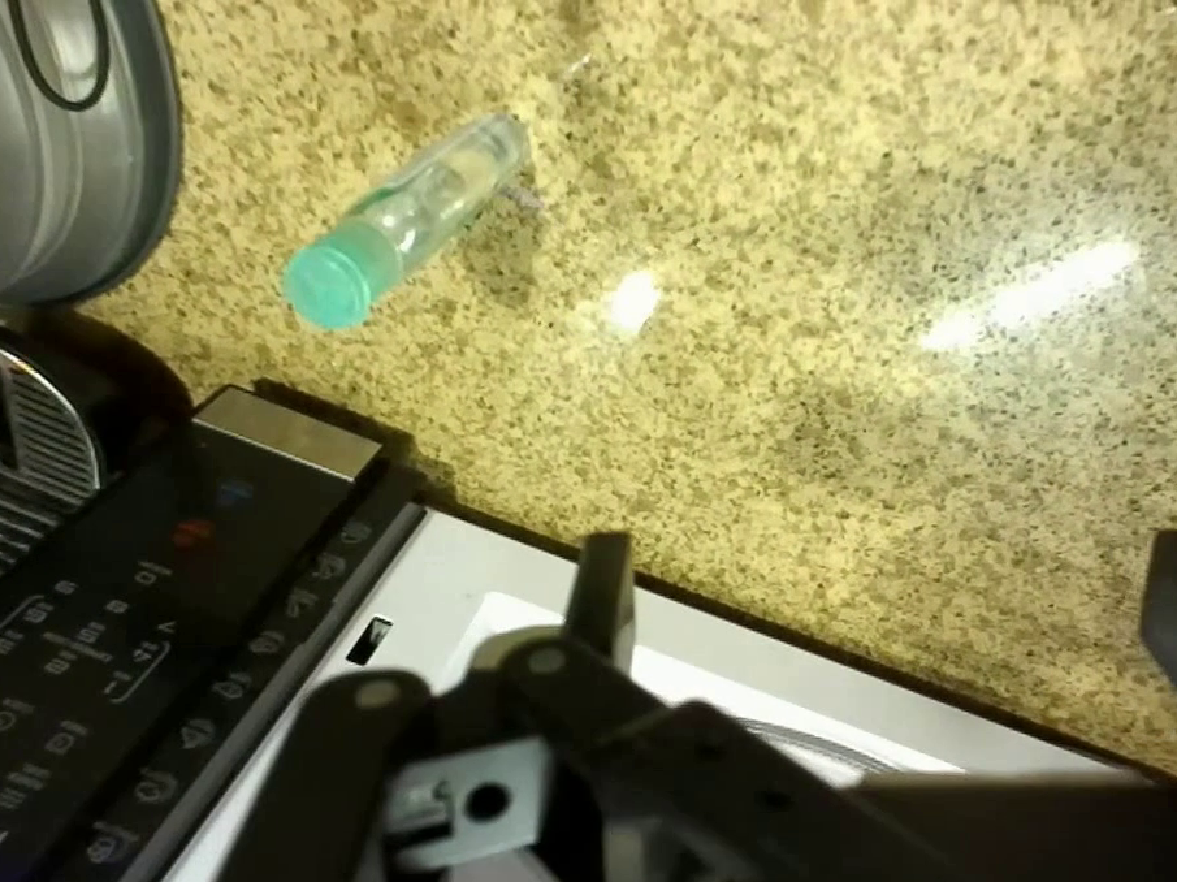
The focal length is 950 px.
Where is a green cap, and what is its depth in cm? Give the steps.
Position in the image: (342, 271)
Opposite edges: (304, 318), (376, 229)
Span in the image = sqrt((376 - 304)^2 + (318 - 229)^2) = 114 px
Actual span ≈ 3.2 cm
Distance = focal length * actual span / span in the image = 950 * 3.2 / 114 = 26.7 cm
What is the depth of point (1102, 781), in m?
0.10
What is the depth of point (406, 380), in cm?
42.1
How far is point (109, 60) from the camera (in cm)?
33.7
